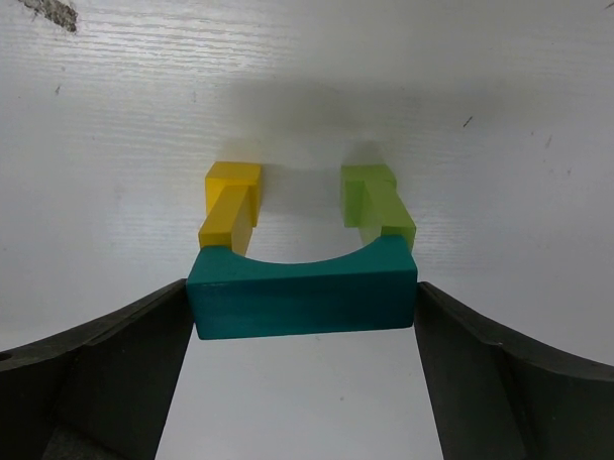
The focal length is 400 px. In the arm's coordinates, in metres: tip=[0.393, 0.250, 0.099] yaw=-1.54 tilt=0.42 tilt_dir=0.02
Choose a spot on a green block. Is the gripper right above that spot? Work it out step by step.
Green block: pixel (373, 207)
Going straight down, the gripper lands at: (302, 290)
Offset right in the picture ≈ 0.029 m
Offset up in the picture ≈ 0.021 m
Picture right, in the arm's axes = (cos(yaw), sin(yaw)) = (cos(-1.54), sin(-1.54)) = (0.031, -1.000)
Picture up, in the arm's axes = (-sin(yaw), cos(yaw)) = (1.000, 0.031)
Move = offset right × picture right + offset up × picture up = 0.029 × (0.031, -1.000) + 0.021 × (1.000, 0.031) = (0.022, -0.028) m
Target = tip + move = (0.393, 0.250) + (0.022, -0.028) = (0.415, 0.222) m
Length of the move = √(0.022² + (-0.028)²) = 0.036 m
Lined up (within 0.02 m)? 0.036 ≥ 0.02, so no
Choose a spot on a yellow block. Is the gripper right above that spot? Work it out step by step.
Yellow block: pixel (226, 174)
Going straight down, the gripper lands at: (302, 290)
Offset right in the picture ≈ -0.039 m
Offset up in the picture ≈ 0.026 m
Picture right, in the arm's axes = (cos(yaw), sin(yaw)) = (cos(-1.54), sin(-1.54)) = (0.031, -1.000)
Picture up, in the arm's axes = (-sin(yaw), cos(yaw)) = (1.000, 0.031)
Move = offset right × picture right + offset up × picture up = -0.039 × (0.031, -1.000) + 0.026 × (1.000, 0.031) = (0.025, 0.040) m
Target = tip + move = (0.393, 0.250) + (0.025, 0.040) = (0.418, 0.290) m
Length of the move = √(0.025² + 0.040²) = 0.047 m
Lined up (within 0.02 m)? 0.047 ≥ 0.02, so no
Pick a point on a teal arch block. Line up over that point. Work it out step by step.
Teal arch block: pixel (364, 290)
Going straight down, the gripper lands at: (302, 290)
Offset right in the picture ≈ 0.021 m
Offset up in the picture ≈ 0.009 m
Picture right, in the arm's axes = (cos(yaw), sin(yaw)) = (cos(-1.54), sin(-1.54)) = (0.031, -1.000)
Picture up, in the arm's axes = (-sin(yaw), cos(yaw)) = (1.000, 0.031)
Move = offset right × picture right + offset up × picture up = 0.021 × (0.031, -1.000) + 0.009 × (1.000, 0.031) = (0.010, -0.021) m
Target = tip + move = (0.393, 0.250) + (0.010, -0.021) = (0.403, 0.229) m
Length of the move = √(0.010² + (-0.021)²) = 0.023 m
Already lined up (within 0.02 m)? 0.023 ≥ 0.02, so no
